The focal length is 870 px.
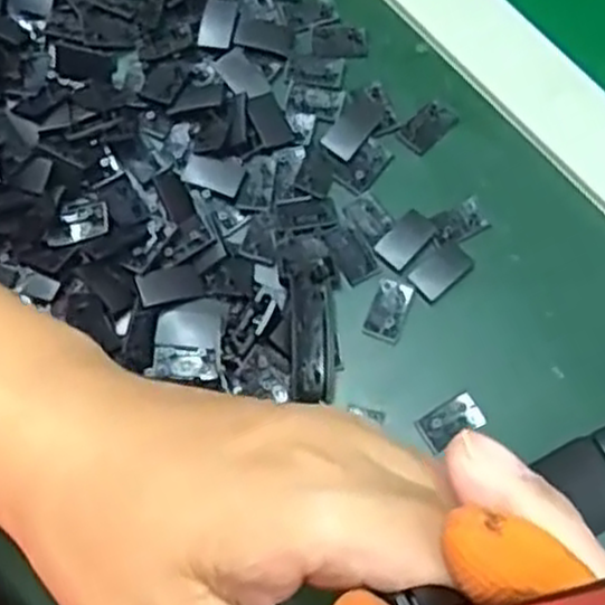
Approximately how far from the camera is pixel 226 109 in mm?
375

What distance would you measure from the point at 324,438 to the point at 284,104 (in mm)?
236

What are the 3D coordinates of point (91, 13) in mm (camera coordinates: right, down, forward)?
(-97, -133, 398)

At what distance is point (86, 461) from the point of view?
193mm

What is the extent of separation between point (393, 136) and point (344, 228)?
0.049 m

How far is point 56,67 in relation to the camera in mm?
390

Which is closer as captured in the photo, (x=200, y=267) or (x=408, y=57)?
(x=200, y=267)

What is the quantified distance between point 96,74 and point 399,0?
0.473ft

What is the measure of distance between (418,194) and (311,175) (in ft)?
0.155

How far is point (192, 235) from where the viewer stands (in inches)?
14.05

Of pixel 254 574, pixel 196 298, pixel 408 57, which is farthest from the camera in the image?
pixel 408 57

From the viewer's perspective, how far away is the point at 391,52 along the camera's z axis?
15.47 inches

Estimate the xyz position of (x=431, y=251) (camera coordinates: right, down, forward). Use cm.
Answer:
(5.4, -2.2, 36.3)

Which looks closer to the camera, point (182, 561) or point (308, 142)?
point (182, 561)

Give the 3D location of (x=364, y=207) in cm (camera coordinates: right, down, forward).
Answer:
(2.6, -4.1, 37.0)

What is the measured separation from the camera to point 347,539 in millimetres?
164

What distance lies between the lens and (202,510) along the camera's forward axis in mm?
176

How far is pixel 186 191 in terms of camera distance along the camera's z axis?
373 millimetres

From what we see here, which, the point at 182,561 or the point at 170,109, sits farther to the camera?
the point at 170,109

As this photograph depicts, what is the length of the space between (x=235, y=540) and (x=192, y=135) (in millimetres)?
244

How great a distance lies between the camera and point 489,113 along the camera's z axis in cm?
38.3

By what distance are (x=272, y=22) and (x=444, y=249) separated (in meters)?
0.133

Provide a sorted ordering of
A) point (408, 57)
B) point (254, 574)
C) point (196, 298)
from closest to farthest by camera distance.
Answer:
point (254, 574) < point (196, 298) < point (408, 57)
